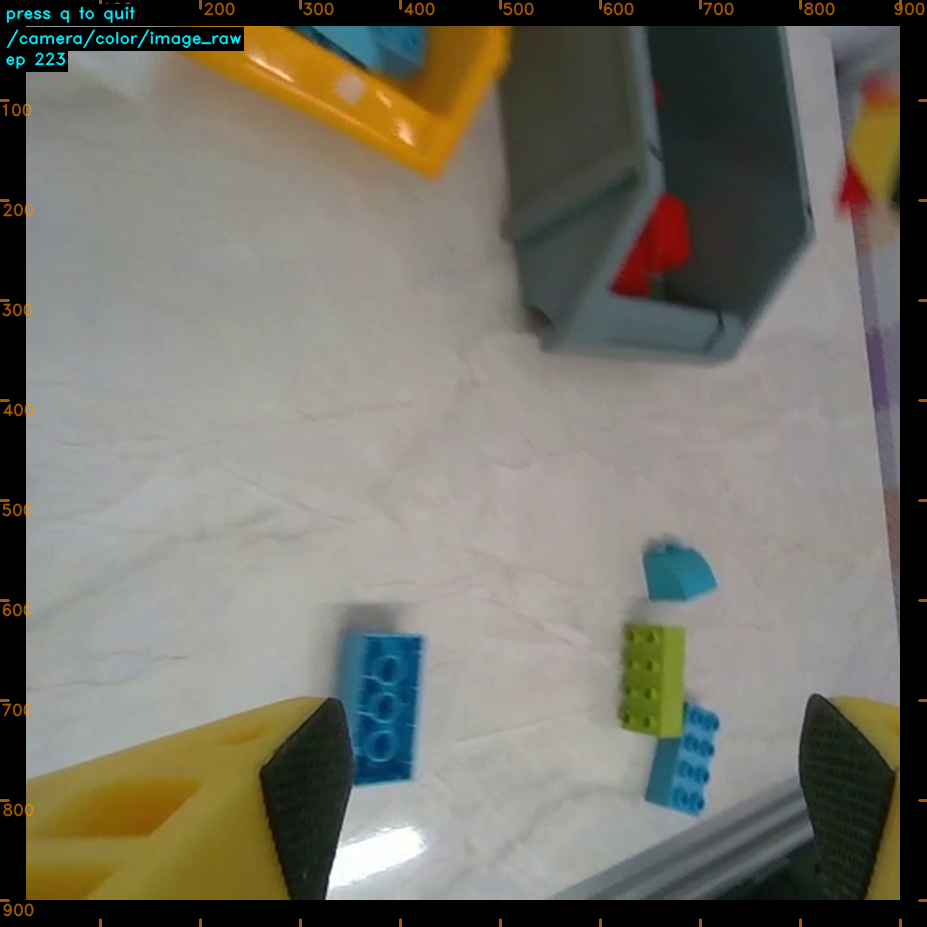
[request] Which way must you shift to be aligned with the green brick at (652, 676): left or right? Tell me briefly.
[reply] Confirmed: right.
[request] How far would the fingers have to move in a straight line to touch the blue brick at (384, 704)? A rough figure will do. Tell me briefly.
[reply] 0.25 m.
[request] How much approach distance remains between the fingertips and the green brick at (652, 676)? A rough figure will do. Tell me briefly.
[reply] 0.26 m along the approach axis.
